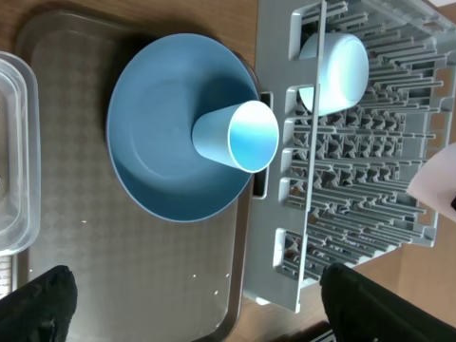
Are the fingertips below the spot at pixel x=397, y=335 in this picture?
no
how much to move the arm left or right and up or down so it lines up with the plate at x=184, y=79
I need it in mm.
left 13; up 8
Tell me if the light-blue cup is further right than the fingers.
yes
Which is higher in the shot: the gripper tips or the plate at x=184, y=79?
the plate at x=184, y=79
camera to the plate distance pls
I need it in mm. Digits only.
372
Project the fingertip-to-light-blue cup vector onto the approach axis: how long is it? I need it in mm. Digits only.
278
